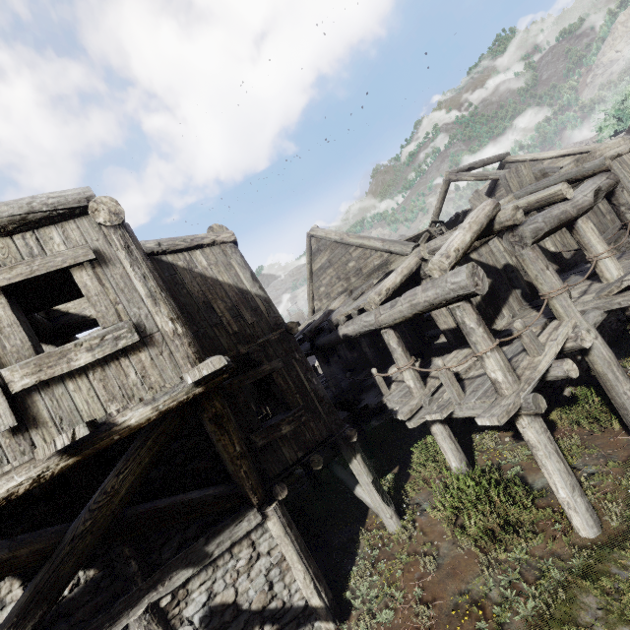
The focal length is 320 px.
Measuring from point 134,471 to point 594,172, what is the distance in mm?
12500

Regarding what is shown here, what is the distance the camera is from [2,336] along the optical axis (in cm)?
360

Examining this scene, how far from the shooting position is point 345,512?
9117 millimetres

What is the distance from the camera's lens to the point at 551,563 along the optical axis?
198 inches

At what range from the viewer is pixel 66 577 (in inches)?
161

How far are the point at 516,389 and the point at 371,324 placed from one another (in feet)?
11.6

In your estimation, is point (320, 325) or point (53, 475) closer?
point (53, 475)

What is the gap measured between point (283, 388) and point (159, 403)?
3.43m

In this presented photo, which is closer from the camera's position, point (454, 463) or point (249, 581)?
point (249, 581)

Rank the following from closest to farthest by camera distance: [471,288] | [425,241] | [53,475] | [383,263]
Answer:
[53,475]
[471,288]
[383,263]
[425,241]

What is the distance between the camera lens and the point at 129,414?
3.79m

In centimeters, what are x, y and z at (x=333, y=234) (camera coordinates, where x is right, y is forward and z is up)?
(68, 1181, 301)

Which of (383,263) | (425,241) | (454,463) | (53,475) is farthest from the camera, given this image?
(425,241)

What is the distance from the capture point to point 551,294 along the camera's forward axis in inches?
254

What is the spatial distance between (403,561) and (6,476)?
6949 millimetres

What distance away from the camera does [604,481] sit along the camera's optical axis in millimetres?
5902

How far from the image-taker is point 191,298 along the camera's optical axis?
22.3ft

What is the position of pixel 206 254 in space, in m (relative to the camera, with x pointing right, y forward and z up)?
(-2.48, 7.18, 1.38)

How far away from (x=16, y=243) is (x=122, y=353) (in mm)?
1873

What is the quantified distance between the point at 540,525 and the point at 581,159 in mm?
13976

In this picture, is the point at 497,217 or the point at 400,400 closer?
the point at 497,217

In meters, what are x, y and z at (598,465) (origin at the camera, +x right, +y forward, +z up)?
(5.62, 6.23, -2.97)

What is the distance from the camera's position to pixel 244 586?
18.8 feet
